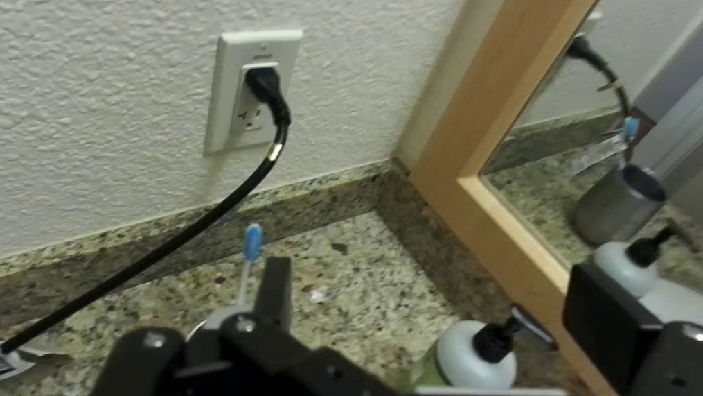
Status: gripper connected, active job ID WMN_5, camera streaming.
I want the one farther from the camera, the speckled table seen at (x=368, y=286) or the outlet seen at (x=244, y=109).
speckled table

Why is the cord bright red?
It isn't red; it's black.

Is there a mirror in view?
Yes, there is a mirror on the right.

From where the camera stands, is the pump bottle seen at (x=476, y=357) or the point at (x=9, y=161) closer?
point at (x=9, y=161)

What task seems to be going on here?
Possibly unplugging a cord

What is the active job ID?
The active job ID is WMN_5.

